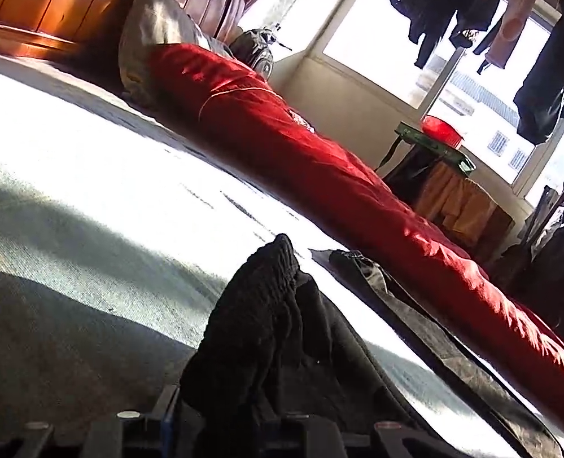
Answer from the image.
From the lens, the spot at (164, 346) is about 8.1 inches away.
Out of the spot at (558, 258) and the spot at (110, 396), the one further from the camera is the spot at (558, 258).
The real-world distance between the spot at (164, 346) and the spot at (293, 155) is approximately 27.9 inches.
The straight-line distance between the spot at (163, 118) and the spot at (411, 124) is 74.9 inches.
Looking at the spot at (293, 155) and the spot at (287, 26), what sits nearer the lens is the spot at (293, 155).
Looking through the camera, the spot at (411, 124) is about 95.0 inches away.
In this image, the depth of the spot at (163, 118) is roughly 34.2 inches.
